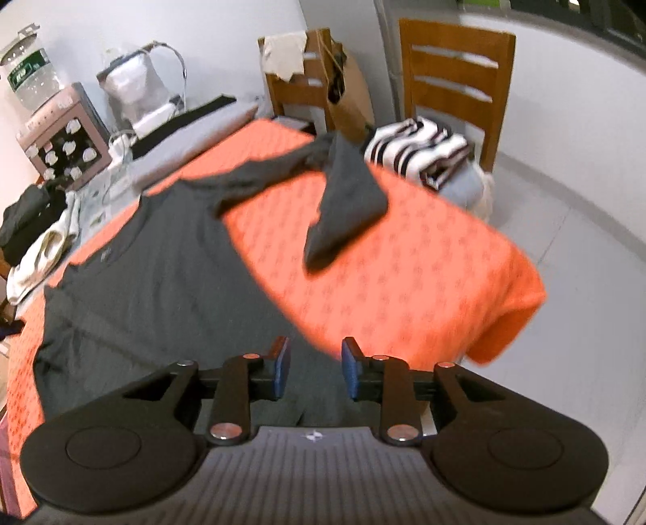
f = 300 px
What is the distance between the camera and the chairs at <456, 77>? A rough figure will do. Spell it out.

Sixty-nine centimetres.

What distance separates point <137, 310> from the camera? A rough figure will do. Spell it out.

Thirty-one centimetres.

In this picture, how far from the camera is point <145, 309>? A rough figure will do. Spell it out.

Thirty-one centimetres.

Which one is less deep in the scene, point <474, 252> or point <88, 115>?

Point <474, 252>.

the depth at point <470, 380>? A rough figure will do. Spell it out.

Seven centimetres.

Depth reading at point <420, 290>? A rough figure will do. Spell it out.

Twenty-five centimetres.

